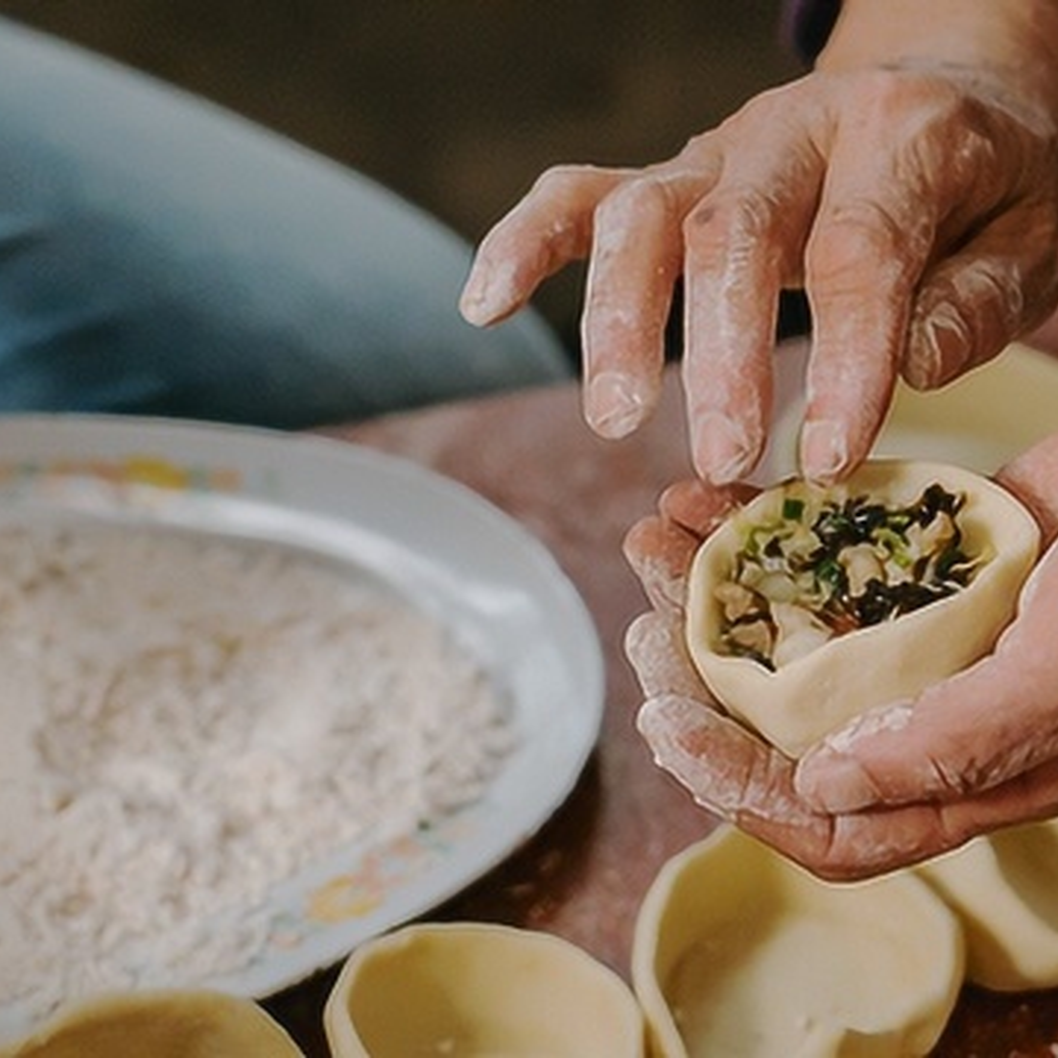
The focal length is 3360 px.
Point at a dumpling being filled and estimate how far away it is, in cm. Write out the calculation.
Location: (853, 595)
Opposite edges: (695, 662), (1030, 515)
Span in the image = sqrt((1030 - 695)^2 + (662 - 515)^2) = 366 px
Actual span: about 7.2 cm
Depth = focal length * actual span / span in the image = 3360 * 7.2 / 366 = 66.1 cm
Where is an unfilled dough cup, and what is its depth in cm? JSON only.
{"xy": [1038, 903], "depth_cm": 67.9}
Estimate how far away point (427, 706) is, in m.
0.749
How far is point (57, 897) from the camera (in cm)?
69.2
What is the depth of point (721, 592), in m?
0.664
